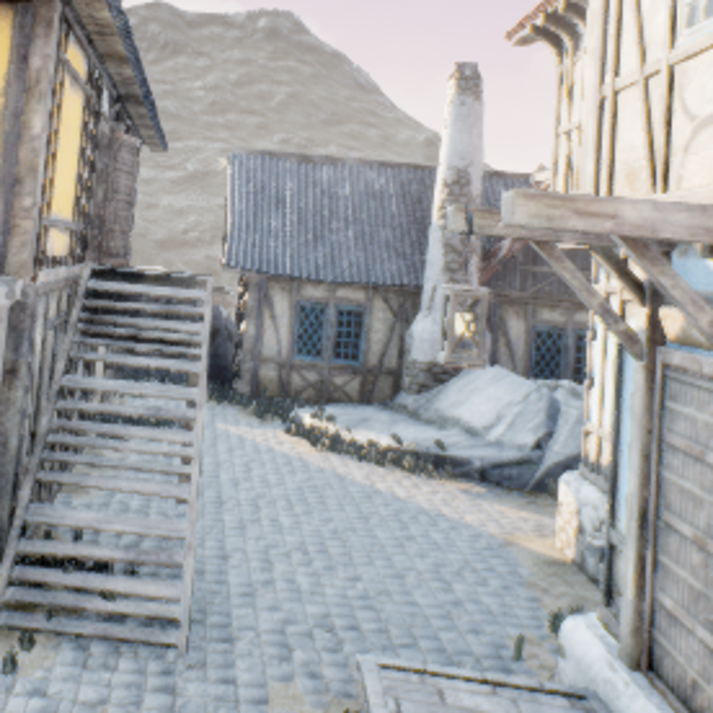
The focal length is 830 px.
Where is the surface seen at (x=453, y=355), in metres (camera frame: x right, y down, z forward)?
(0.60, -0.06, 6.02)

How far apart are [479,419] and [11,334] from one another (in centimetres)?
1078

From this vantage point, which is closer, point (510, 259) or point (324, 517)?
point (324, 517)

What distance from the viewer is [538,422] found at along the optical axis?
638 inches

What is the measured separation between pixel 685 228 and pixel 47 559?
6.83 m

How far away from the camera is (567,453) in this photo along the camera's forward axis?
15.6 meters

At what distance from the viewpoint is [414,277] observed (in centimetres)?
1957

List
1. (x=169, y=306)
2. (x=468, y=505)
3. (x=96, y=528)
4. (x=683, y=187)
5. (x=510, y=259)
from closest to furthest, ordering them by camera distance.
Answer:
(x=683, y=187) < (x=96, y=528) < (x=169, y=306) < (x=468, y=505) < (x=510, y=259)

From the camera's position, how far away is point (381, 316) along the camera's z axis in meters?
19.9

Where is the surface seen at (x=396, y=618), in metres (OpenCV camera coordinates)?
(0.27, 2.50, 9.31)

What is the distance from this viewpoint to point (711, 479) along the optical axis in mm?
5671

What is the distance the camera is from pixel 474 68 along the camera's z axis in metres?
18.6

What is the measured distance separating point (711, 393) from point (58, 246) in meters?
6.72

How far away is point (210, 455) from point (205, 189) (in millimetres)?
63281

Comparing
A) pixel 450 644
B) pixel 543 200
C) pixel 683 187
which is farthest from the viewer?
pixel 450 644

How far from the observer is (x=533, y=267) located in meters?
19.5

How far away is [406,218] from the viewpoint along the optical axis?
20.6 m

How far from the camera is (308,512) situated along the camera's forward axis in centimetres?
1227

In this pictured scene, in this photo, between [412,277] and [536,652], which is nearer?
[536,652]

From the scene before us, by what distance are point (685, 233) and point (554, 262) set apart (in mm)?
1573

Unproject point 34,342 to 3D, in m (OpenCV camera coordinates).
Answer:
(-3.30, -0.12, 8.19)

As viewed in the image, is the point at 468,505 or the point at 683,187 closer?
the point at 683,187

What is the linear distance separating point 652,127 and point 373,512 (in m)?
7.88
